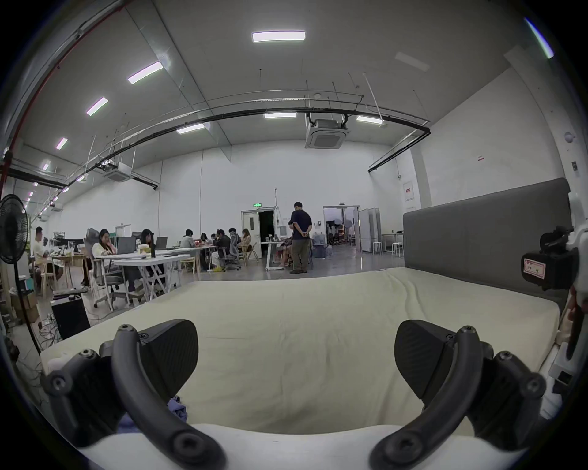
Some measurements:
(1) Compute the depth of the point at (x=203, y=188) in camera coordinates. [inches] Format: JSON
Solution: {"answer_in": 276.6}
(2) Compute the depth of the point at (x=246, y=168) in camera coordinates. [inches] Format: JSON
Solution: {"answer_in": 282.9}
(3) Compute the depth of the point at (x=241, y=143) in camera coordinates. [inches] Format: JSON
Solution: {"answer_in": 280.8}
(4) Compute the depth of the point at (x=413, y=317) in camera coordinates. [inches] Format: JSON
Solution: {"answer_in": 21.0}
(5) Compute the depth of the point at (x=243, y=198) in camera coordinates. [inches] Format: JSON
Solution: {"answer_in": 282.6}
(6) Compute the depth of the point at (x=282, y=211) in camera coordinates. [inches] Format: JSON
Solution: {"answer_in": 287.4}
